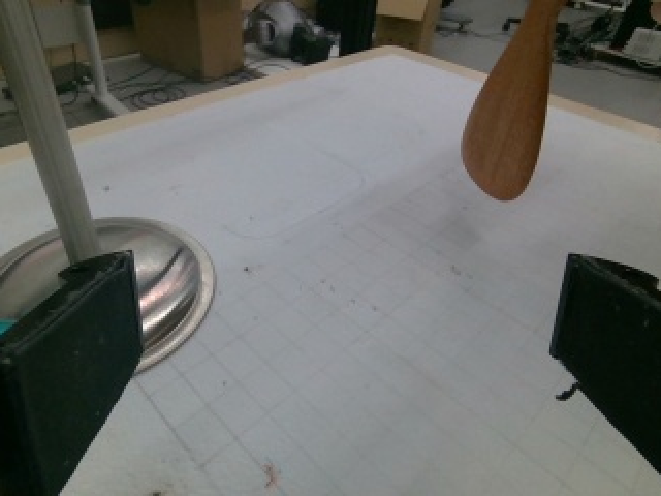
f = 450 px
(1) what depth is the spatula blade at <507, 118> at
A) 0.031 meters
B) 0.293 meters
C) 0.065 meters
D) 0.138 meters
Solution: B
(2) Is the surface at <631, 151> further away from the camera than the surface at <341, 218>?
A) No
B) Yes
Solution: B
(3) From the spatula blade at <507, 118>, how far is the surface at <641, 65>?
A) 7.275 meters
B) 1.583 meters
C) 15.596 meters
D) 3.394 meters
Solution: D
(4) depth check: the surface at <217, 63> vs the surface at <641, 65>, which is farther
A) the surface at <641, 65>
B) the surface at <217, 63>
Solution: A
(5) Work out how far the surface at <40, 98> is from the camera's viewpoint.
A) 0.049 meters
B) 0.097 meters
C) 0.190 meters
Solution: C
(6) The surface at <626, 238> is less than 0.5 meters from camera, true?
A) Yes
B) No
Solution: A
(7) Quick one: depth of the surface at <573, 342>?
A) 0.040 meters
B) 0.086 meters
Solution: B
